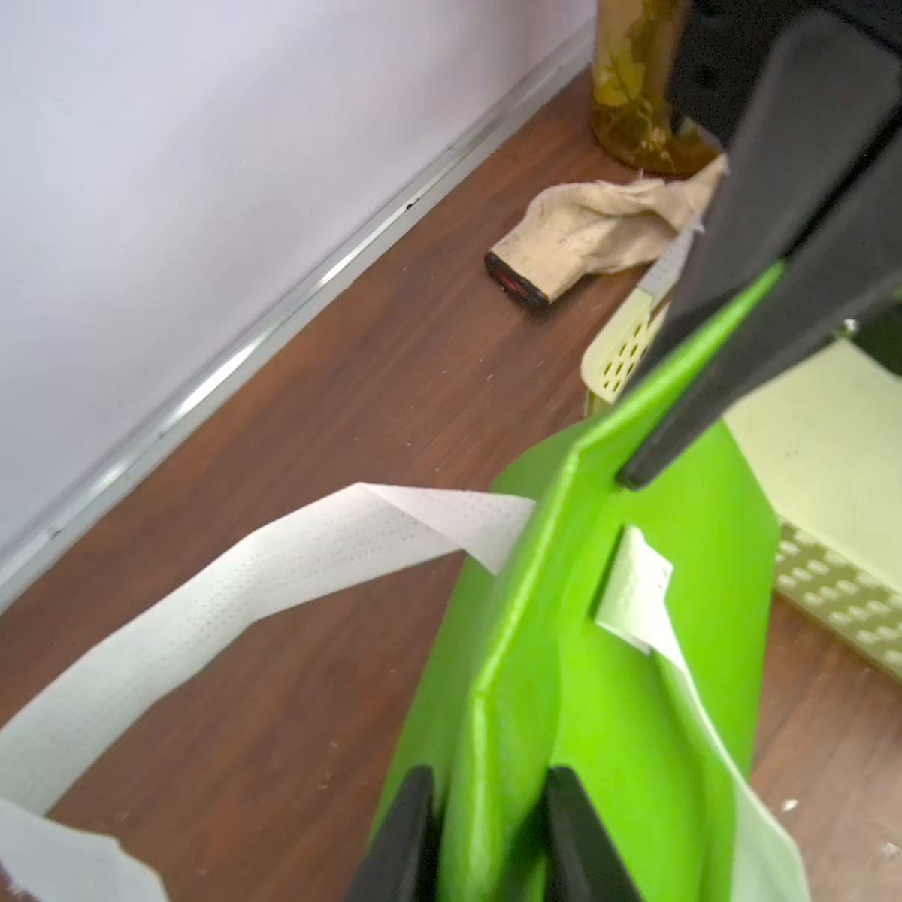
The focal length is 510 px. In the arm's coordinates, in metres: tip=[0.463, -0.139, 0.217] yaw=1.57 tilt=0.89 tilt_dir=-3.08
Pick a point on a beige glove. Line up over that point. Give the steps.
Beige glove: at (592, 227)
Going straight down, the gripper lands at: (481, 772)
Gap right in the picture ≈ 0.074 m
Gap up in the picture ≈ 0.332 m
Picture right, in the arm's axes = (cos(yaw), sin(yaw)) = (cos(1.57), sin(1.57)) = (0.001, 1.000)
Picture up, in the arm's axes = (-sin(yaw), cos(yaw)) = (-1.000, 0.001)
Move = gap right * picture right + gap up * picture up = 0.074 * (0.001, 1.000) + 0.332 * (-1.000, 0.001) = (-0.332, 0.074) m
Target = tip + move = (0.463, -0.139) + (-0.332, 0.074) = (0.131, -0.065) m
Distance to move = sqrt((-0.332)^2 + 0.074^2) = 0.340 m
Lined up to begin with (within 0.02 m)? 0.340 >= 0.02, so no
